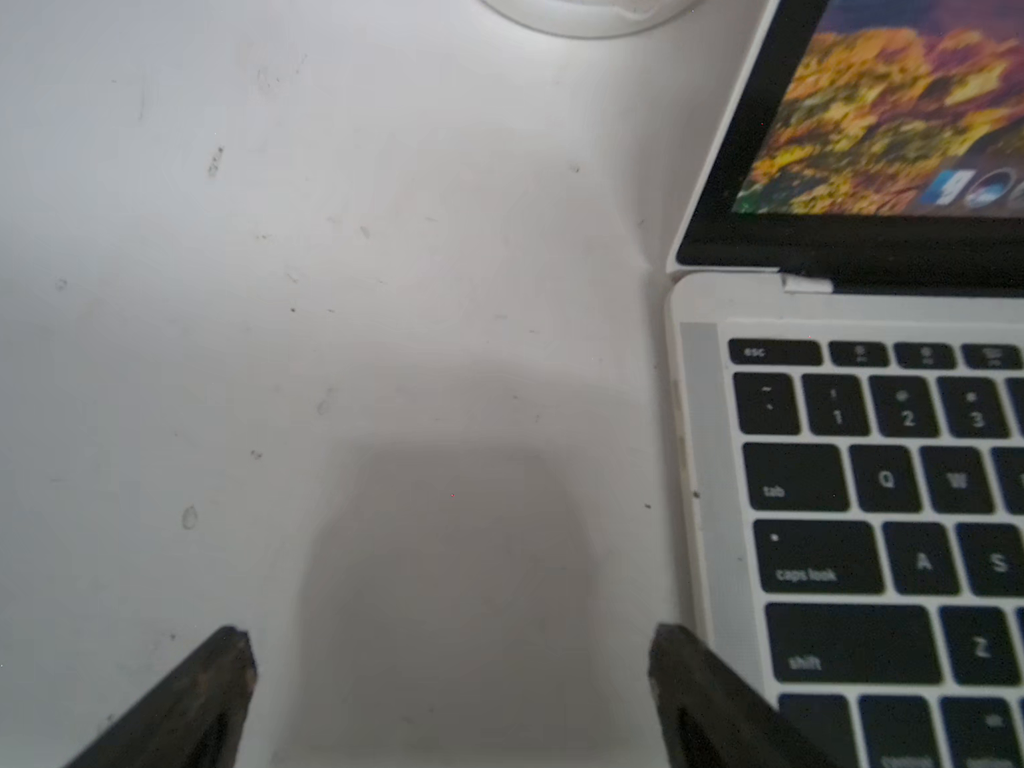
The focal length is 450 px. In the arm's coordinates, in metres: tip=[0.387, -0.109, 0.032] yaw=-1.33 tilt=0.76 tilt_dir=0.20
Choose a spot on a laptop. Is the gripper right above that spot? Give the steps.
Laptop: at (883, 309)
Where the gripper would land: (450, 620)
Gap right in the image: about 0.136 m
Gap up in the image: about 0.083 m
Image right, in the arm's axes = (cos(yaw), sin(yaw)) = (cos(-1.33), sin(-1.33)) = (0.238, -0.971)
Image up, in the arm's axes = (-sin(yaw), cos(yaw)) = (0.971, 0.238)
Move = gap right * image right + gap up * image up = 0.136 * (0.238, -0.971) + 0.083 * (0.971, 0.238) = (0.113, -0.112) m
Goal = tip + move = (0.387, -0.109) + (0.113, -0.112) = (0.500, -0.221) m
Distance to move = sqrt(0.113^2 + (-0.112)^2) = 0.159 m
Lined up (within 0.02 m)? 0.159 >= 0.02, so no
